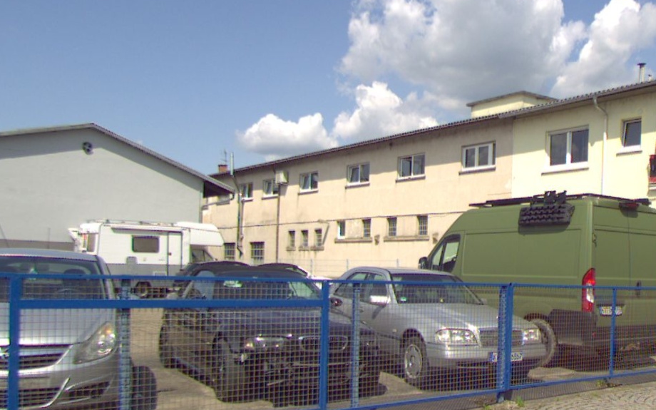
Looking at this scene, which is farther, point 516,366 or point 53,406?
point 516,366

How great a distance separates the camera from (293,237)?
4017 cm

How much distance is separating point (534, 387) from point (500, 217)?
3.72 m

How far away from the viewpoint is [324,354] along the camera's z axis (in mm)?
7186

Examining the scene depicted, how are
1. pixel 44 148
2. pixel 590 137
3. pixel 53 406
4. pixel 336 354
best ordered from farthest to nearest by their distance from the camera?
1. pixel 44 148
2. pixel 590 137
3. pixel 336 354
4. pixel 53 406

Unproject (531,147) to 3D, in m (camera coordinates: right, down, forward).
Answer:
(7.46, -2.05, 25.51)

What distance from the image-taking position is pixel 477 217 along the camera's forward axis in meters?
11.9

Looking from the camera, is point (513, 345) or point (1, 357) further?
point (513, 345)

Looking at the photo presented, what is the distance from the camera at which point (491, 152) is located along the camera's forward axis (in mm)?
27457

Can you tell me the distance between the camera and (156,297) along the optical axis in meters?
5.34

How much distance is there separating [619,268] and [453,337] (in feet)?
14.2

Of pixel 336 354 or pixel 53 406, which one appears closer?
pixel 53 406

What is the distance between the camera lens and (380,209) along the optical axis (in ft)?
109

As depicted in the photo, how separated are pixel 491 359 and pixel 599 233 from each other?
3.04 meters

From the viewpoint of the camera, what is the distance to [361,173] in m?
35.2

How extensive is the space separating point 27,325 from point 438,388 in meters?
4.58

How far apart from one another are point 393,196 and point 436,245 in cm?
1965

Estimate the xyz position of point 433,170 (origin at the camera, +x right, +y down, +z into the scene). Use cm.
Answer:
(456, -143, 3012)

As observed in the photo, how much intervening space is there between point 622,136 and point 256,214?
2566 centimetres

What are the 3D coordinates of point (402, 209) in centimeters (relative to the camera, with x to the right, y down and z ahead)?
(338, 21, 3180)

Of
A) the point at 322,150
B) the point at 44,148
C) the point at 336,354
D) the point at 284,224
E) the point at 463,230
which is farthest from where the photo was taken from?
the point at 284,224

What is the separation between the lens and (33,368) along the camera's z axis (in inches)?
224

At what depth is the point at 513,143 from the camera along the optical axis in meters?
26.3
